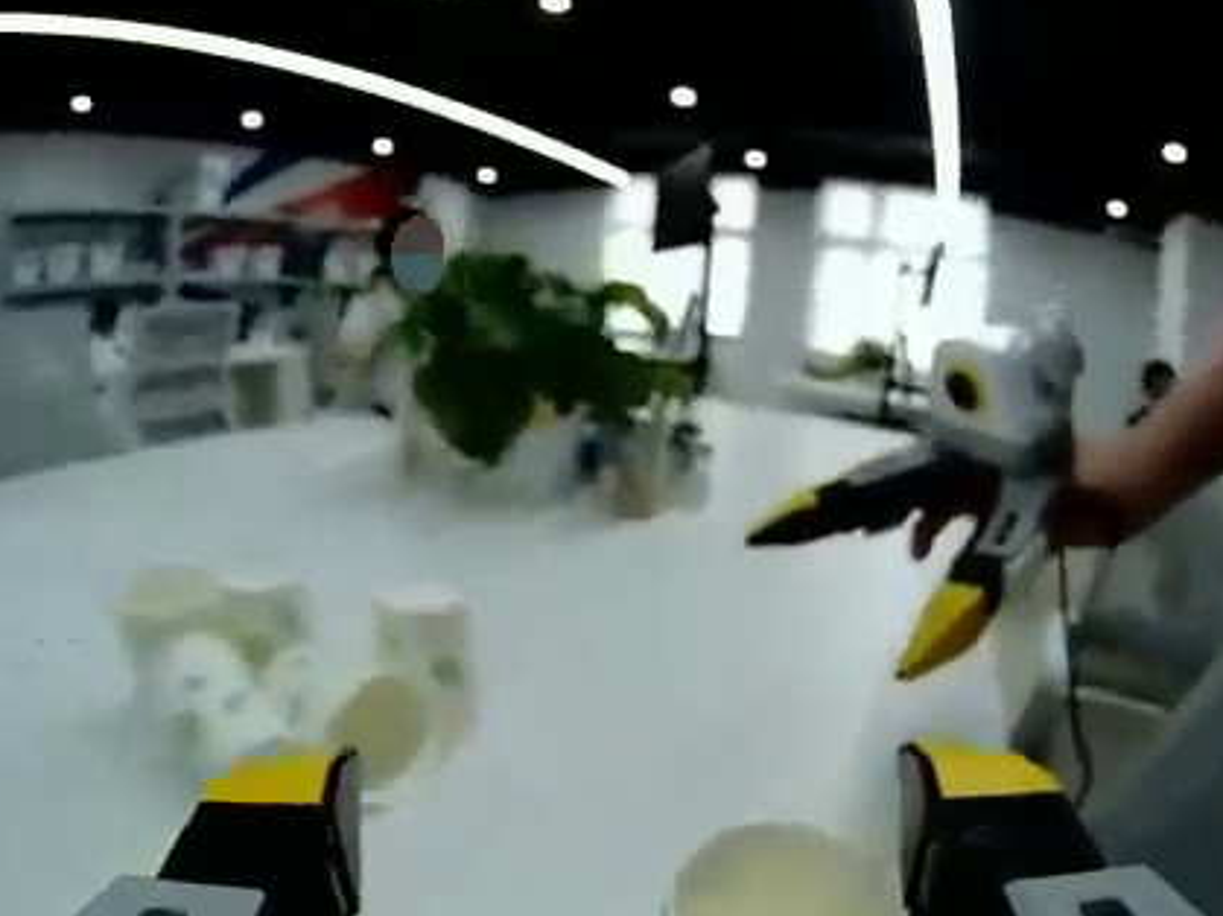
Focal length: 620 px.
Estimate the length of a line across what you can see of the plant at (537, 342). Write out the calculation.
True size ≈ 30.1 cm
Edges: (417, 375), (659, 309)
Size in pixels = √((659 − 417)² + (375 − 309)²) = 251 px
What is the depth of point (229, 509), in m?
0.632
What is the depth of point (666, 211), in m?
2.208
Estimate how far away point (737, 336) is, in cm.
533.6
